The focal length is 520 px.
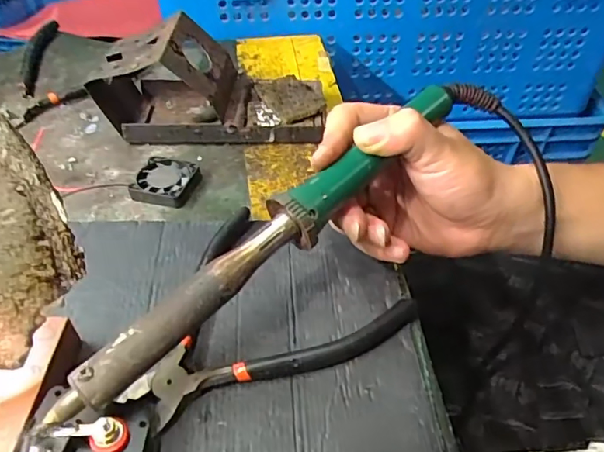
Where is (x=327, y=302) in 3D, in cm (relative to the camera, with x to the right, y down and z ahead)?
(1.5, 4.5, 30.5)

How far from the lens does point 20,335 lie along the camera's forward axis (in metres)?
0.242

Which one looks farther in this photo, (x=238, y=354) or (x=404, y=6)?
(x=404, y=6)

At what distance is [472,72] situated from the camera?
627 mm

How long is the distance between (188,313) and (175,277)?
0.281 ft

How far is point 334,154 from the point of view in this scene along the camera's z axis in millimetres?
273

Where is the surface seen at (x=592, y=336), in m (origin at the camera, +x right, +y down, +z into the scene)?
(0.236, 0.089, 0.419)

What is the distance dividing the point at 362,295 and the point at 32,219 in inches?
7.01

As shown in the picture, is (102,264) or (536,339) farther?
(536,339)

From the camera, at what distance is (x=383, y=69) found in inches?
24.41

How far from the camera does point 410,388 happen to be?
0.267 metres

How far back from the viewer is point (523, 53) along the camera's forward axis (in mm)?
613

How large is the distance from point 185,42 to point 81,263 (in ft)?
0.679

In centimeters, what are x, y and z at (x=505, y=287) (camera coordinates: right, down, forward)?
(17.9, 5.4, 45.6)

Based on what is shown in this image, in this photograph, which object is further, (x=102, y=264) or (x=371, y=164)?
(x=102, y=264)

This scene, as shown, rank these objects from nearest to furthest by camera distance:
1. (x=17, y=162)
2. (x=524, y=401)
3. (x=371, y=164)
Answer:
(x=17, y=162), (x=371, y=164), (x=524, y=401)

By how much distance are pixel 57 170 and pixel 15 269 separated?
0.613ft

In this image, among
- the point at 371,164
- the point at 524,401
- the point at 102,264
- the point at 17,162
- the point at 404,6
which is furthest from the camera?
the point at 404,6

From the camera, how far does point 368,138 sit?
272mm

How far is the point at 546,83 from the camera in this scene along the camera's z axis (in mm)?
647

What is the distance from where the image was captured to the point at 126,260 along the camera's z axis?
0.327 meters

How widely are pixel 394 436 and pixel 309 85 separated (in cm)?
30.4

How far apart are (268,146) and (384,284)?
16.2 cm
